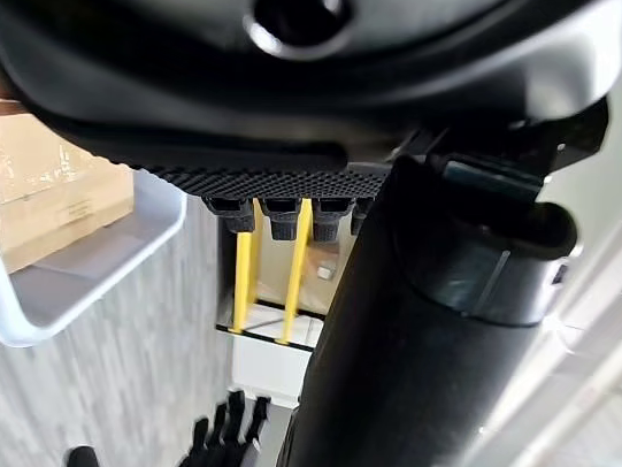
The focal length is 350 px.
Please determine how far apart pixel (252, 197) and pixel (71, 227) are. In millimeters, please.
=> about 537 millimeters
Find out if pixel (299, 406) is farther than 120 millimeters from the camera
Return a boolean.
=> false
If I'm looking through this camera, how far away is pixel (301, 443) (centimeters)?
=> about 7.6 centimeters
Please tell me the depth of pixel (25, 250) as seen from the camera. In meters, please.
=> about 0.457 meters
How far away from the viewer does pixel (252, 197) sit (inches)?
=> about 4.0 inches
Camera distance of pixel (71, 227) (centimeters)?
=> about 52.3 centimeters
